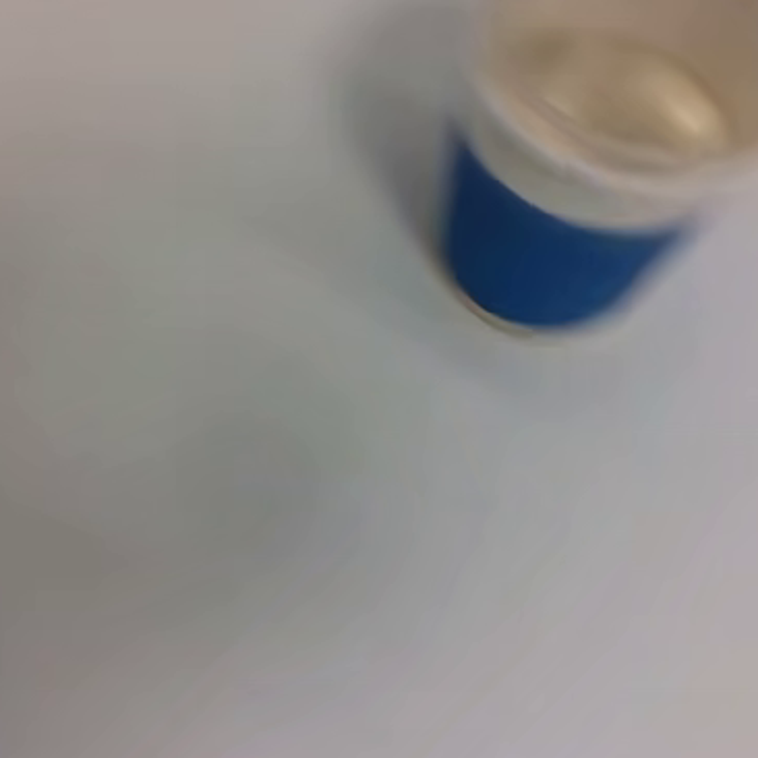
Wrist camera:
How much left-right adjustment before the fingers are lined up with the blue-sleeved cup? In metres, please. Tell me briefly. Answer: Should be 0.059 m right.
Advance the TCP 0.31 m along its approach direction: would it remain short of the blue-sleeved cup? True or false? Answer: false
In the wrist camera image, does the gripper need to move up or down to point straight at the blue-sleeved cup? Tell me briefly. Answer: Up from the camera's view.
